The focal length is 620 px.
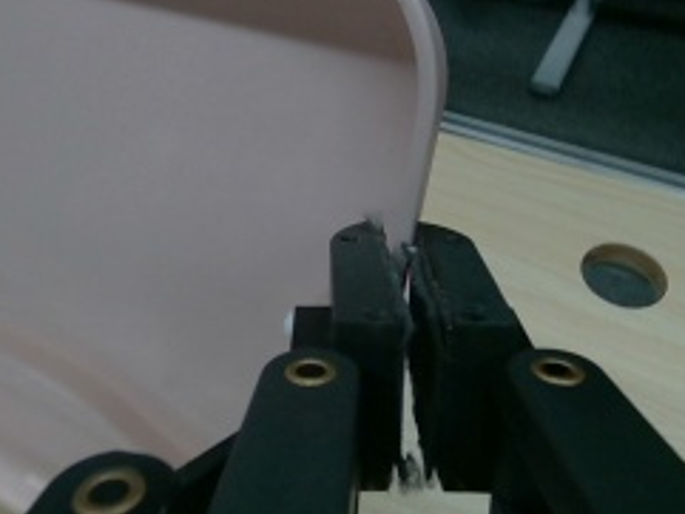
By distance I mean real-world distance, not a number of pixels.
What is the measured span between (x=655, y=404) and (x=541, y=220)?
13.4 centimetres

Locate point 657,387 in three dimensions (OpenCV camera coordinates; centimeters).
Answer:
(16.5, 6.8, 32.5)

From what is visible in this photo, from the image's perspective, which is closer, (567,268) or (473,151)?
(567,268)

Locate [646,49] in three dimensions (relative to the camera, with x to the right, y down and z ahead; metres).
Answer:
(0.809, -0.553, 1.617)

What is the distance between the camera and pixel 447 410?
0.078m

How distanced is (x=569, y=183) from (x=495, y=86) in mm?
1208

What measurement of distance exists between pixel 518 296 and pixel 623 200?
0.372 feet

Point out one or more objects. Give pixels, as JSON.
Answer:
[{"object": "pink lid", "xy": [92, 149]}]

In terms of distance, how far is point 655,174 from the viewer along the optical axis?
1.325 meters

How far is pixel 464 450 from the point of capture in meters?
0.078

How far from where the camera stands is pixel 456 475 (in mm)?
79

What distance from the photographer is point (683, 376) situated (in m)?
0.328

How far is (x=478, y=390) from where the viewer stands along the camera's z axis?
77 mm

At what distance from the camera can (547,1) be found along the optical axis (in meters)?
1.793

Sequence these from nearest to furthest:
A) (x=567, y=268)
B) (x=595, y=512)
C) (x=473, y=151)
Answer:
(x=595, y=512) < (x=567, y=268) < (x=473, y=151)

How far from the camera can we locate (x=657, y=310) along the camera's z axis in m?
0.355

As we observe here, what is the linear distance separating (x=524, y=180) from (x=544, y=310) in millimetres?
110

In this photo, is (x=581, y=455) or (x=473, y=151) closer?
(x=581, y=455)
